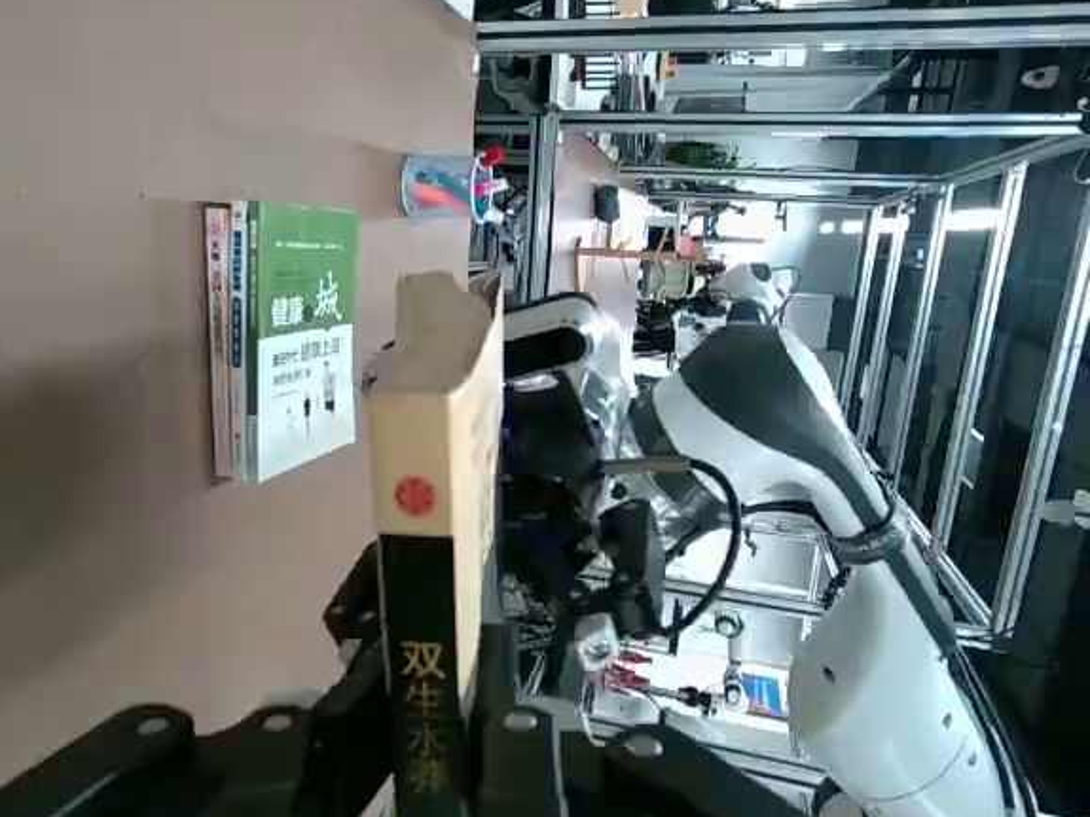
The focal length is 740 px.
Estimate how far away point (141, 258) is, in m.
0.53
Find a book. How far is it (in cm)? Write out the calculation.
Position in the image: (215, 213)
Endpoints: (216, 205), (220, 476)
Span in the image = sqrt((220 - 216)**2 + (476 - 205)**2) = 271 px
Real span ~ 22.8 cm
Distance from the camera = focal length * real span / span in the image = 740 * 22.8 / 271 = 62.3 cm
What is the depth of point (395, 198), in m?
0.94
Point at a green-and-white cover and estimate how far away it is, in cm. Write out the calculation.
Position in the image: (304, 247)
Endpoints: (303, 207), (303, 463)
Span in the image = 463 - 207 = 256 px
Real span ~ 23.5 cm
Distance from the camera = focal length * real span / span in the image = 740 * 23.5 / 256 = 67.9 cm
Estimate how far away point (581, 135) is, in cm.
202.9
